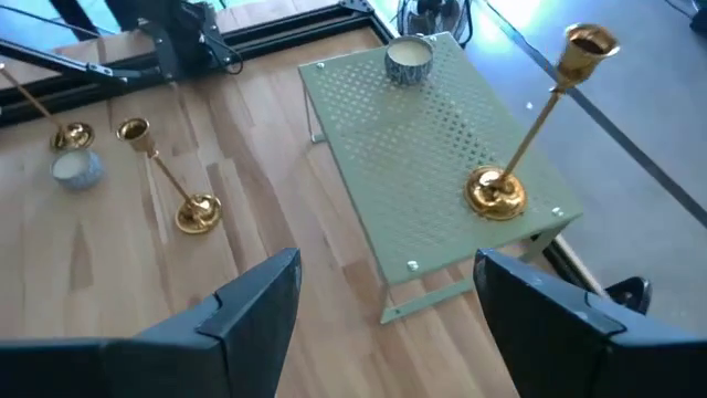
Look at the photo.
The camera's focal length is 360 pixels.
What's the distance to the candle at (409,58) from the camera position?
Maybe 44.9 cm.

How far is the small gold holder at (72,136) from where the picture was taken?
I'd say 59.5 cm.

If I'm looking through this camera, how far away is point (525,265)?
Looks like 9.1 cm.

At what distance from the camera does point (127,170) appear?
It's 57.4 cm away.

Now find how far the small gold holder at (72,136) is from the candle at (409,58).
57.0 cm or so.

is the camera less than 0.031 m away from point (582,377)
No

